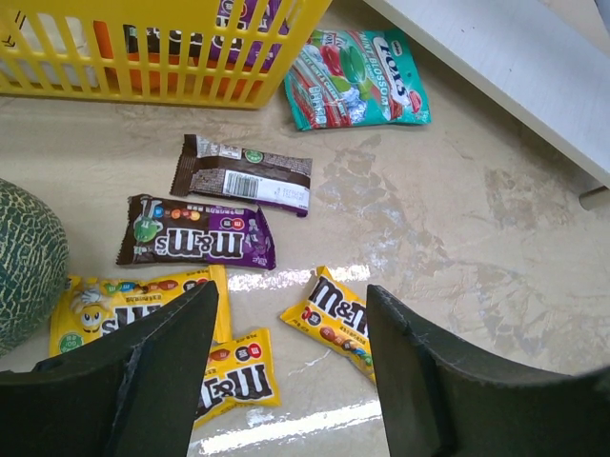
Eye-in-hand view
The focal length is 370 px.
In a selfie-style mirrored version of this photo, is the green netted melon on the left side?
no
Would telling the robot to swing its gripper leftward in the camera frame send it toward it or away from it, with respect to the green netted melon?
toward it
